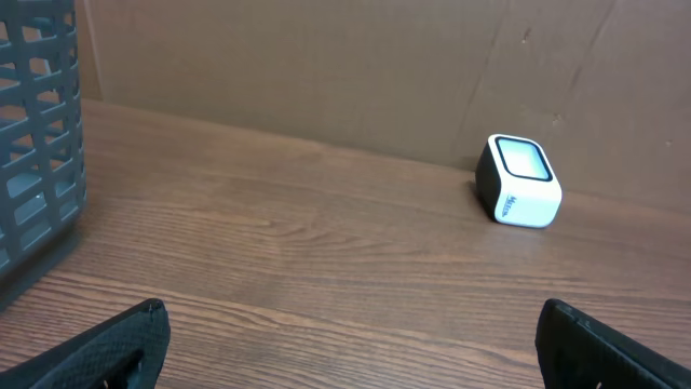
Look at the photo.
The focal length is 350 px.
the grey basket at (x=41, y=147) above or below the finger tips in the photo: above
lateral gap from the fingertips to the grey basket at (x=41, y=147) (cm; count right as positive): -21.1
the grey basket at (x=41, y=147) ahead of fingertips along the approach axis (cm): 15.9
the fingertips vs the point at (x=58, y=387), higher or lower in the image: higher
